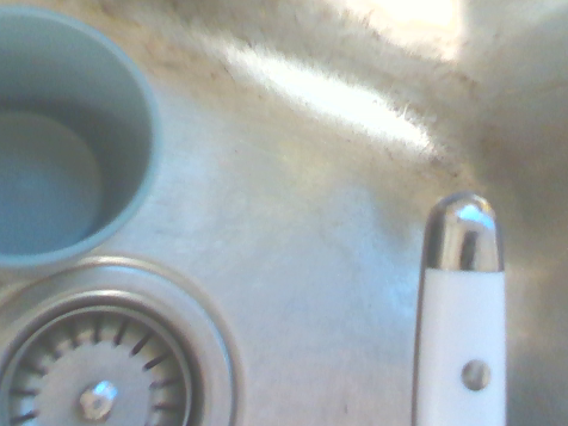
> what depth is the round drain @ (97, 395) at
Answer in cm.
31 cm
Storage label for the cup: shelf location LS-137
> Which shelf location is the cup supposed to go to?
The cup should go to shelf location LS-137.
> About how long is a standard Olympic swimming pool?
50 metres
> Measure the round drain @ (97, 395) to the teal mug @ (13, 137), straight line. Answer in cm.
12 cm
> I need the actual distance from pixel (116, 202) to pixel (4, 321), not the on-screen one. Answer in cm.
7 cm
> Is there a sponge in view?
No, there isn't.
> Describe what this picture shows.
It shows the inside of a metal sink with a round drain, a blue-grey cup-like container and a white handle with a shiny metal end.
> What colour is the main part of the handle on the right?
White
